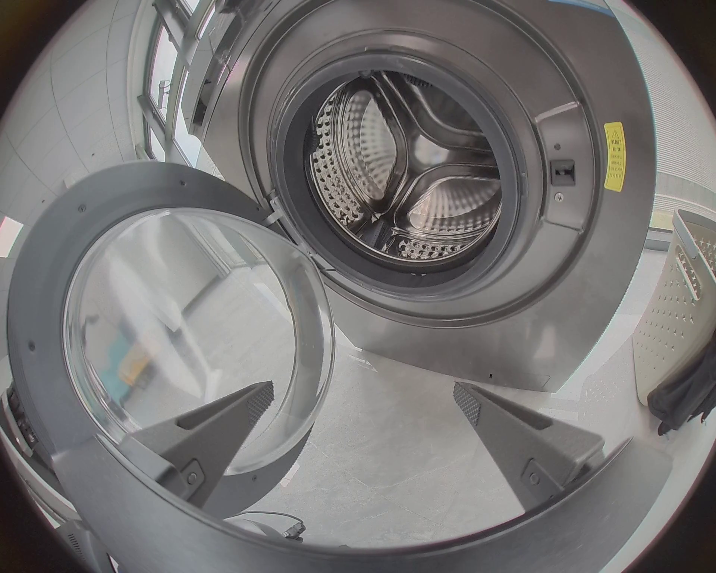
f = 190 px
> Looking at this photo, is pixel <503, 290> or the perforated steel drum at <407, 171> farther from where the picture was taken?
The perforated steel drum at <407, 171>
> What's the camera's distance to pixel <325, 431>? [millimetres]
~477 mm
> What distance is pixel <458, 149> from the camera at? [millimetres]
~317 mm
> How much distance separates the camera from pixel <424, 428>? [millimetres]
~381 mm
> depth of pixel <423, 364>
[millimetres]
~441 mm
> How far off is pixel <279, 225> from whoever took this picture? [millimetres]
~312 mm
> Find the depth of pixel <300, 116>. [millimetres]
~181 mm
